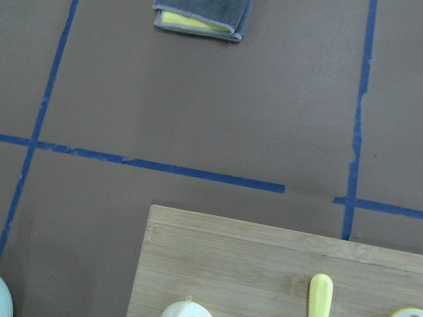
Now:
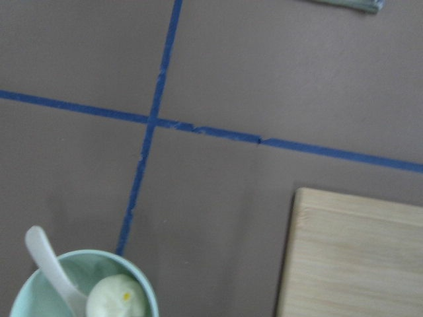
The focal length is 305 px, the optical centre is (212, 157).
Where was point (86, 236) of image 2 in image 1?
out of view
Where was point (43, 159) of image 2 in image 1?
out of view
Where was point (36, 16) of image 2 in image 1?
out of view
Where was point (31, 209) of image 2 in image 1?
out of view
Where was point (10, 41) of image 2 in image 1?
out of view
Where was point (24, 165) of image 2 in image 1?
out of view
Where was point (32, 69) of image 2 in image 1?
out of view
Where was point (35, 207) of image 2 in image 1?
out of view
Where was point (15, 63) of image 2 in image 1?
out of view
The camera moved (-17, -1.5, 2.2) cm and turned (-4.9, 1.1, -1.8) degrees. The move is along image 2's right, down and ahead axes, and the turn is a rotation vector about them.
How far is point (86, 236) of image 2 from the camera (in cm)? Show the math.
Same point in image 1: out of view, so can't triangulate
Estimated depth: about 35.5 cm
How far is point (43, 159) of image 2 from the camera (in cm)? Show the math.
Same point in image 1: out of view, so can't triangulate
Estimated depth: about 37.0 cm
